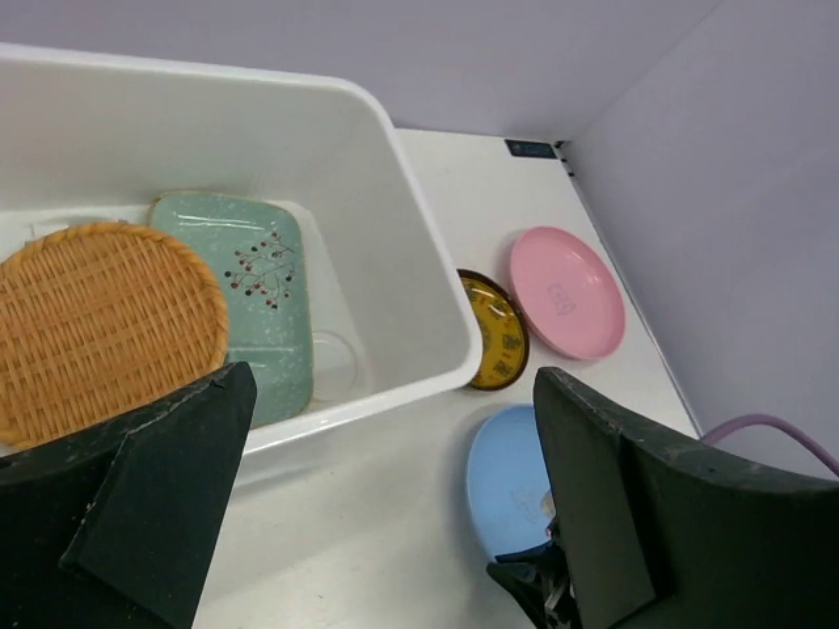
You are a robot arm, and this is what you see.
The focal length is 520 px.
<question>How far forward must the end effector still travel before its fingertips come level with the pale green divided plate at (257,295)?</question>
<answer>approx. 22.8 cm</answer>
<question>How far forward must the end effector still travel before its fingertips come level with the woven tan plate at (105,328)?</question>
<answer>approx. 14.4 cm</answer>
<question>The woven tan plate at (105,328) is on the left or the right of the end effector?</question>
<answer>left</answer>
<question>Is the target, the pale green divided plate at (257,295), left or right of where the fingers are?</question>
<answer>left</answer>
